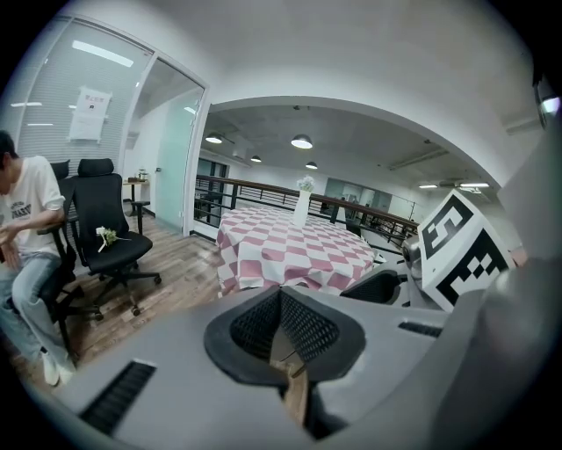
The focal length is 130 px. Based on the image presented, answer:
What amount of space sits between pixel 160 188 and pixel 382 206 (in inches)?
318.10

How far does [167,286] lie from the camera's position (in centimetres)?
91.6

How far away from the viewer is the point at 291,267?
1.375ft

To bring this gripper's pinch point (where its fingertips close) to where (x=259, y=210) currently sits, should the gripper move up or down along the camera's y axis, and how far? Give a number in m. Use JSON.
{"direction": "up", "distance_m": 0.152}

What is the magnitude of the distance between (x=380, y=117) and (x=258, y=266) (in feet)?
6.736

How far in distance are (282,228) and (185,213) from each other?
179.8 cm

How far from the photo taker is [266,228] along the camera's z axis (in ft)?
2.288

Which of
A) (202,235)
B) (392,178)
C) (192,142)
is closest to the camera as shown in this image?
(192,142)

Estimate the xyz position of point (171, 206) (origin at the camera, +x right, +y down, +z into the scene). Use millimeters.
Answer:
(-1776, -263, 1830)

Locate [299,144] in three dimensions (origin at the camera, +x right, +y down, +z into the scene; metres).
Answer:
(0.476, -1.868, 2.909)

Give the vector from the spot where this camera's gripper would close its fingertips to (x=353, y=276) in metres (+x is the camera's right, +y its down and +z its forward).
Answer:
(0.276, 0.156, 0.338)

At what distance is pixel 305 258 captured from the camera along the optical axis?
0.468 m

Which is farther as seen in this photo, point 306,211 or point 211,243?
point 211,243

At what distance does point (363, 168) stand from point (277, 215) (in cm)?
611.1

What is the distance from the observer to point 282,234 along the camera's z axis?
67.1 cm

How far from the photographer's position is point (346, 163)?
17.437 feet

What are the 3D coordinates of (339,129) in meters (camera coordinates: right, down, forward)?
(1.905, -2.930, 3.485)

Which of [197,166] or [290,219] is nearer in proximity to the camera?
[290,219]

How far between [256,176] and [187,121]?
198.30 inches

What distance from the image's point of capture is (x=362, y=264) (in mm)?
499

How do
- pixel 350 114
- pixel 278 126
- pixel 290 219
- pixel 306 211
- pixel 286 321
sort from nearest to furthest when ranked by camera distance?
pixel 286 321
pixel 306 211
pixel 290 219
pixel 350 114
pixel 278 126

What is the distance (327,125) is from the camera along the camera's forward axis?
11.231 feet

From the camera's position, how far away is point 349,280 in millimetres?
441

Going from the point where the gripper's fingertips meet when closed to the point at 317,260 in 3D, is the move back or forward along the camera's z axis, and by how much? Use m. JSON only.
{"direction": "forward", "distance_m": 0.361}

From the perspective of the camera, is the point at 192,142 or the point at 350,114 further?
the point at 350,114

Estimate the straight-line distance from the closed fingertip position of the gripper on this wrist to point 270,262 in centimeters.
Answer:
34.3

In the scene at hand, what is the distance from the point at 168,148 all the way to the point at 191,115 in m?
0.701
